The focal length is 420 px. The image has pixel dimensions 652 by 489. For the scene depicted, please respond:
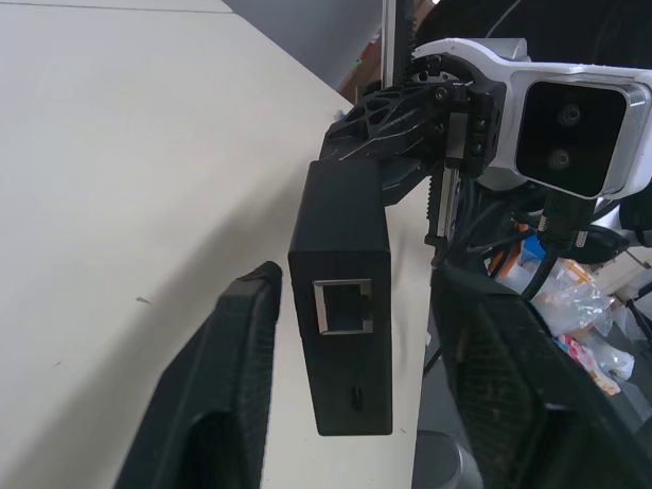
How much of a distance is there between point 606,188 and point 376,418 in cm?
11.2

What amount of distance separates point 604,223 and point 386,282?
0.876 feet

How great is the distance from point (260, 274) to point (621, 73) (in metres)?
0.13

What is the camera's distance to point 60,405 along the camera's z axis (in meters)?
0.15

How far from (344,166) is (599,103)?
9.2 centimetres

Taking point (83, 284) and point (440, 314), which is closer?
point (440, 314)

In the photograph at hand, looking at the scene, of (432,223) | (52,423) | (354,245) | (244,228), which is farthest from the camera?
(244,228)

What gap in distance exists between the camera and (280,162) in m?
0.35

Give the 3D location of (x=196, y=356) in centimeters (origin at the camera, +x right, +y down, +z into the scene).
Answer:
(-2.0, 1.8, 6.5)

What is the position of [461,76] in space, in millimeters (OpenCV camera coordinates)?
(55, -69, 170)

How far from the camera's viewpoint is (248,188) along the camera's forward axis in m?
0.30

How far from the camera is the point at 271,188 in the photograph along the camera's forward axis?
12.70 inches

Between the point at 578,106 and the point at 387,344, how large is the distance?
11.2 cm

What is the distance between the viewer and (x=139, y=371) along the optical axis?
172mm

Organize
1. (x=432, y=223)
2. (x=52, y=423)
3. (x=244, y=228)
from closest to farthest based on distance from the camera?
(x=52, y=423) < (x=432, y=223) < (x=244, y=228)

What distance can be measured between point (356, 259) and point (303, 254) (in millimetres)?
11

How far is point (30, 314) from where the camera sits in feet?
0.53

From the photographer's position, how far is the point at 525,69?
0.15 m

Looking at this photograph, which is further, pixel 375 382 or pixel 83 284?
pixel 83 284

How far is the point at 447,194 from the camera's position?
17.8 cm

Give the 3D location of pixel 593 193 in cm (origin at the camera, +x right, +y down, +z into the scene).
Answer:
(9.4, -1.8, 14.6)

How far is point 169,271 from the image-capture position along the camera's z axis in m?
0.21
